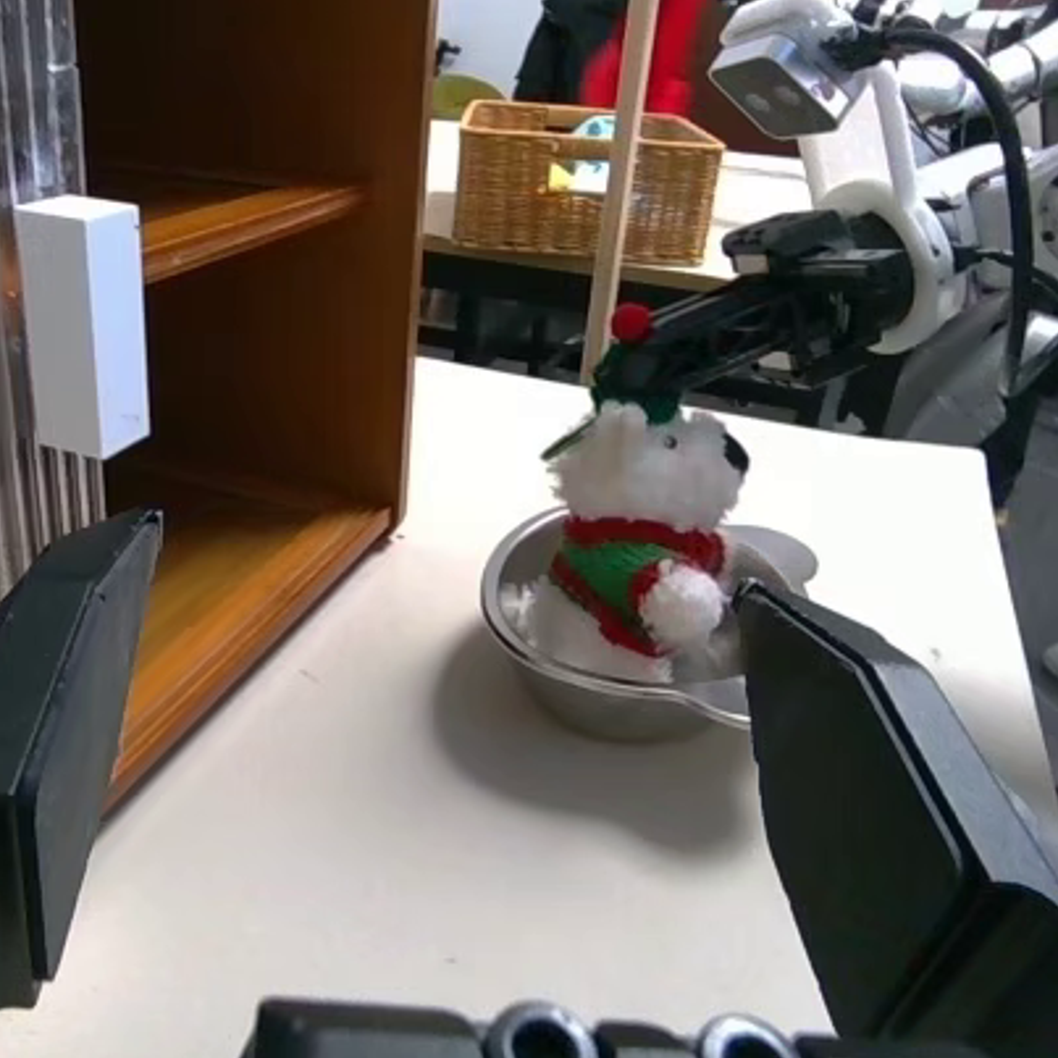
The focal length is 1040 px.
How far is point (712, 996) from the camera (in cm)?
28.6
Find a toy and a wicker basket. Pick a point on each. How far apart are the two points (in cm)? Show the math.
Toy: at (649, 476), depth ≈ 35.1 cm
Wicker basket: at (510, 211), depth ≈ 97.9 cm
Difference in the image plane ≈ 26.9 cm
Depth difference = 97.9 − 35.1 = 62.8 cm
Distance = √(difference in the image plane² + depth difference²) = √(26.9² + 62.8²) = 68.3 cm
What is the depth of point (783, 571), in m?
0.399
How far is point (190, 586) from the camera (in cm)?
42.1
